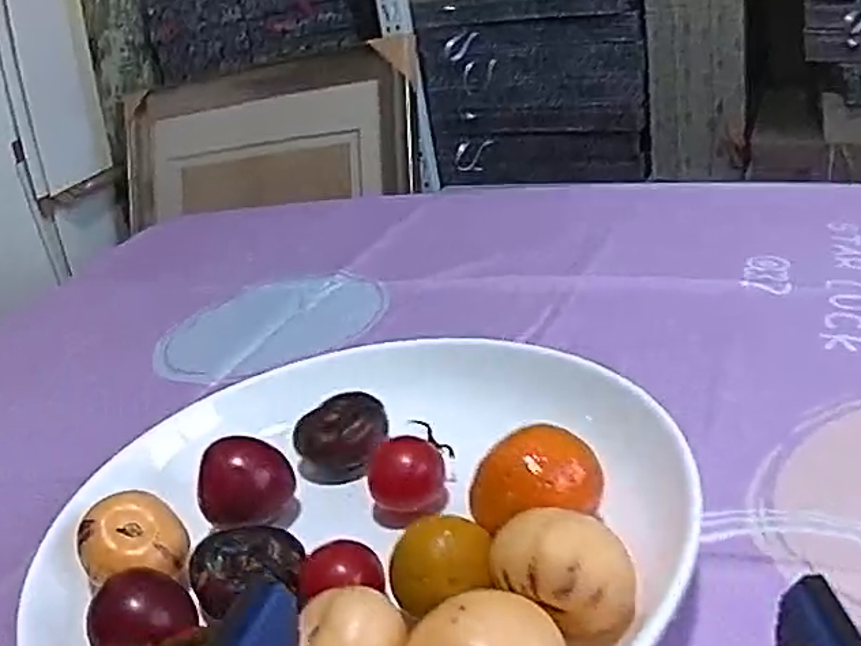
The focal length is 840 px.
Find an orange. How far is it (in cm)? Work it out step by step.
Pixel: (536, 469)
Edge pixels: (471, 486), (599, 462)
Span in the image = sqrt((599 - 471)^2 + (486 - 462)^2) = 130 px
Actual span: about 4.4 cm
Distance from the camera = focal length * actual span / span in the image = 840 * 4.4 / 130 = 28.4 cm
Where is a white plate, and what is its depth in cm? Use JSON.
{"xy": [476, 389], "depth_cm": 38.6}
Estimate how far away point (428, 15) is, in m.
1.366
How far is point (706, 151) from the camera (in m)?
1.366
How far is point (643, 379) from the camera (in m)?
0.422
